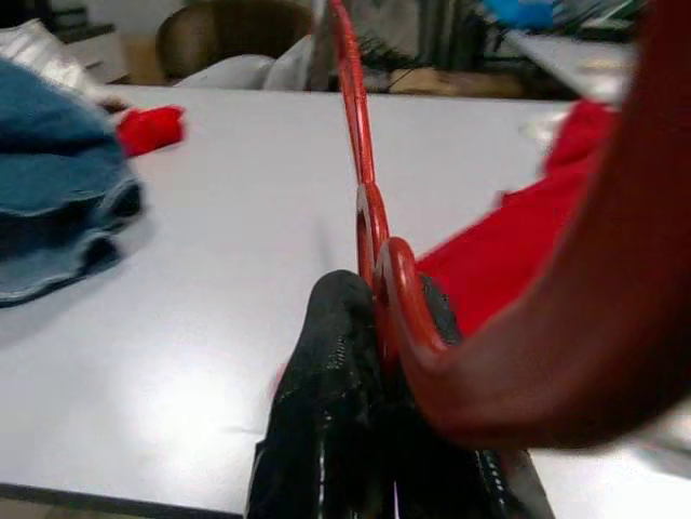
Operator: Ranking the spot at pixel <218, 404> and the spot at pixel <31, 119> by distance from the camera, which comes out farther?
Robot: spot at pixel <31, 119>
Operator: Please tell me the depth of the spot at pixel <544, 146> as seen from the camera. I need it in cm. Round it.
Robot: 56
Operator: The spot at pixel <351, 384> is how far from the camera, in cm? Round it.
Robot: 7
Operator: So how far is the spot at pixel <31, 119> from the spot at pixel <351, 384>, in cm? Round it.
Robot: 39
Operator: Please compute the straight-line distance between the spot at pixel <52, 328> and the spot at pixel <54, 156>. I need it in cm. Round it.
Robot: 14
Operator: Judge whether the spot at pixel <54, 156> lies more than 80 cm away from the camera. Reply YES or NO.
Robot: NO
